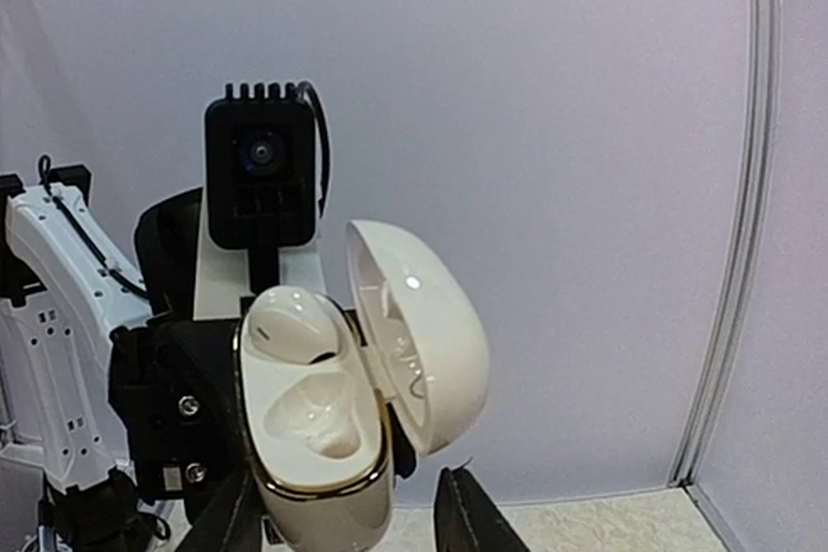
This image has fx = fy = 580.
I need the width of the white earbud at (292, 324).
18 millimeters
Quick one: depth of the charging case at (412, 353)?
84 millimeters
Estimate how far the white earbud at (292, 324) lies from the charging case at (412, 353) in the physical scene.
25 millimeters
